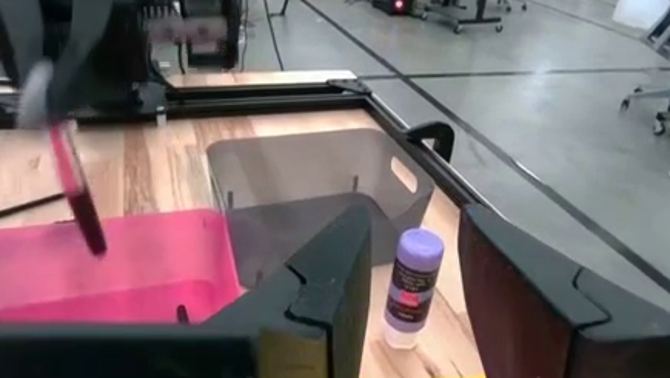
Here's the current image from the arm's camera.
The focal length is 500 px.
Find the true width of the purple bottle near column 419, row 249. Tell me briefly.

Probably around 0.032 m.

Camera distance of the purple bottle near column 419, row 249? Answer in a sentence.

It's 0.357 m away.

